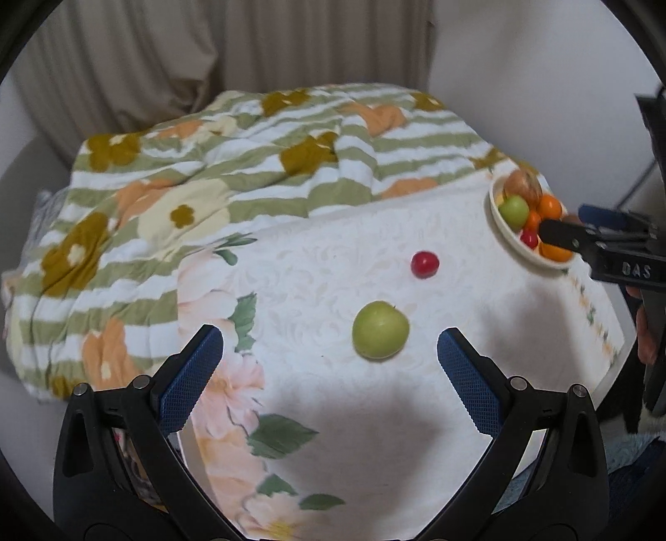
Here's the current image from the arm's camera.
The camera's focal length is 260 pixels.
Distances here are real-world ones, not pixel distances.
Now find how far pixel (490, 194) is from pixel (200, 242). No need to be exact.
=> approx. 609 millimeters
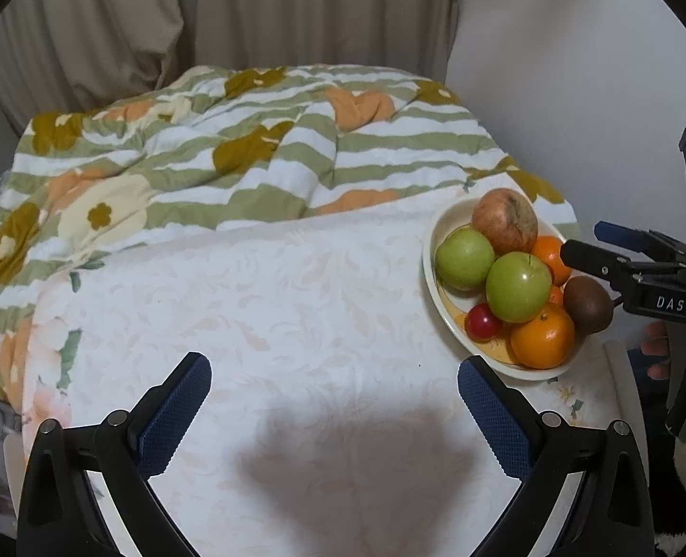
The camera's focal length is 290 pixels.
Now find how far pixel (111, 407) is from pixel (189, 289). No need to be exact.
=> approx. 139 millimeters
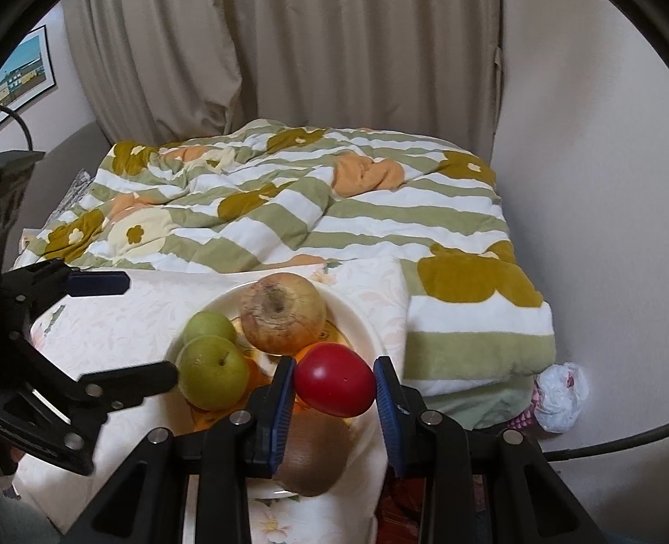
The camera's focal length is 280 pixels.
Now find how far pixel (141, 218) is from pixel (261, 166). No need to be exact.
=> approx. 434 millimeters
